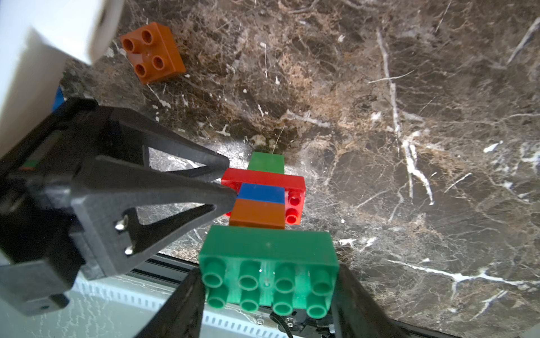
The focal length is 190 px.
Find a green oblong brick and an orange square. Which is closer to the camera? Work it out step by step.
Green oblong brick: at (268, 246), depth ~ 9.0 cm
Orange square: at (152, 52), depth ~ 14.2 cm
Comparison: 9.0 < 14.2
Closer to the camera: green oblong brick
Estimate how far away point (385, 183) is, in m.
0.198
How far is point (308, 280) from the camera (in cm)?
8.6
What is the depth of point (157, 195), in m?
0.096
